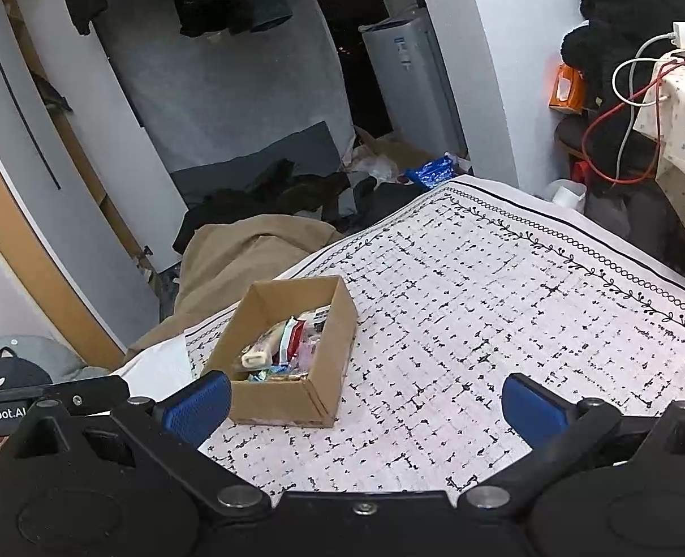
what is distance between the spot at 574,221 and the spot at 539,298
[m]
~0.169m
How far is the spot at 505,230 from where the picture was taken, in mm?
~663mm
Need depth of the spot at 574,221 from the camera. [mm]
~595mm
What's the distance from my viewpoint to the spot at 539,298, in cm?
~52.9cm
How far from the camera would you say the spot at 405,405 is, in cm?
~48.9cm
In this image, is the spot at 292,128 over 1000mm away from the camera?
yep
